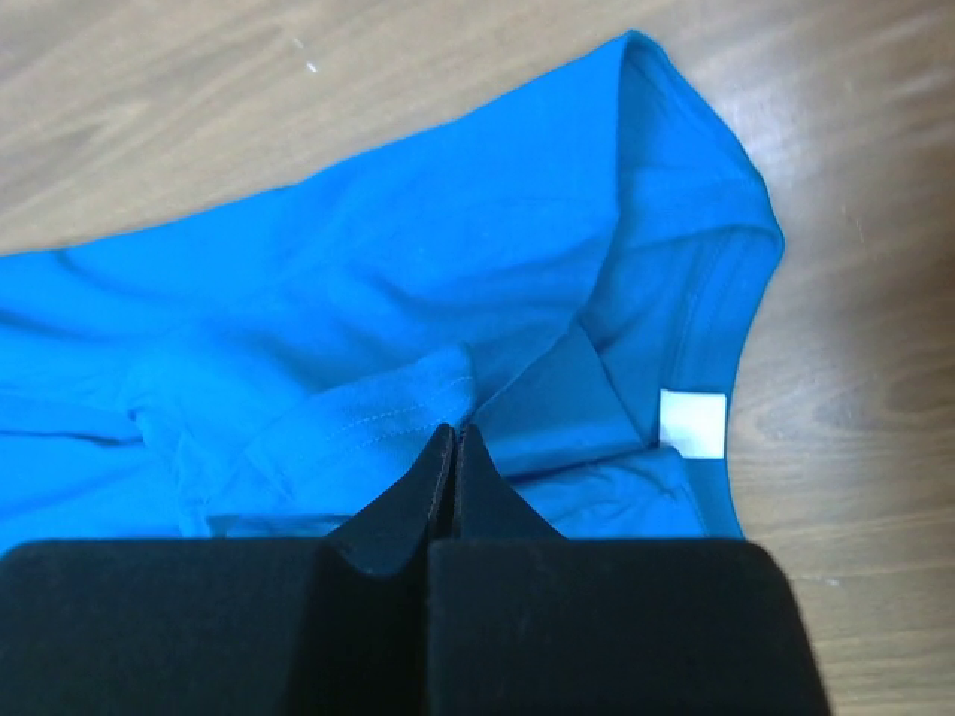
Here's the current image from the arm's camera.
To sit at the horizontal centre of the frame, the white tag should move left.
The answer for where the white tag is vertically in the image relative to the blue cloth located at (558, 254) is down.
